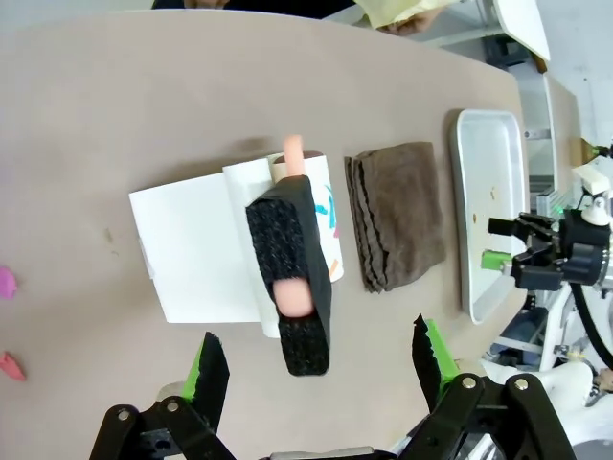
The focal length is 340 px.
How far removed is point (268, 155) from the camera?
292 mm

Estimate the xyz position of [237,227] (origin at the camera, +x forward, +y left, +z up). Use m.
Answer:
(0.200, 0.045, 0.012)

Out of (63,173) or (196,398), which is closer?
(196,398)

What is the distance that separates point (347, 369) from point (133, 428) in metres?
0.33

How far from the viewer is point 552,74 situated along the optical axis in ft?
8.15

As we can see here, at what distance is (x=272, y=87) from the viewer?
287mm

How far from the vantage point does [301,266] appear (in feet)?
0.44

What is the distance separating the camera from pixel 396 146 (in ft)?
1.30

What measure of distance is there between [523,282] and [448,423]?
31.8cm

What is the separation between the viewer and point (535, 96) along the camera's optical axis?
272.2cm

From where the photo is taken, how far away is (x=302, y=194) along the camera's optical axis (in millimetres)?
150

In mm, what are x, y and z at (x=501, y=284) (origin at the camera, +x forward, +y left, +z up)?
(653, -397, -76)

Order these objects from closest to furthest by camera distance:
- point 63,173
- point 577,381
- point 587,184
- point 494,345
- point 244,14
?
1. point 63,173
2. point 244,14
3. point 587,184
4. point 577,381
5. point 494,345

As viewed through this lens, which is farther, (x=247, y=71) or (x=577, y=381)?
(x=577, y=381)

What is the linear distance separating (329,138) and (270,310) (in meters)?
0.20

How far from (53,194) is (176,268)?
10.6cm

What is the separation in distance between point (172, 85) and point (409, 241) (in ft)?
1.03

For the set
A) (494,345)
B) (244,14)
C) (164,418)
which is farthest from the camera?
(494,345)

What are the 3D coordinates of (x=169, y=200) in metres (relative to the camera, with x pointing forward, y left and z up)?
(0.217, 0.096, 0.032)

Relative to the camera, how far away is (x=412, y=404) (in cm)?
50.1

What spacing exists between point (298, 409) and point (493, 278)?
0.50 metres

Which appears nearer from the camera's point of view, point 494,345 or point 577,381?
point 577,381

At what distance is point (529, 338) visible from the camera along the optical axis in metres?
1.88
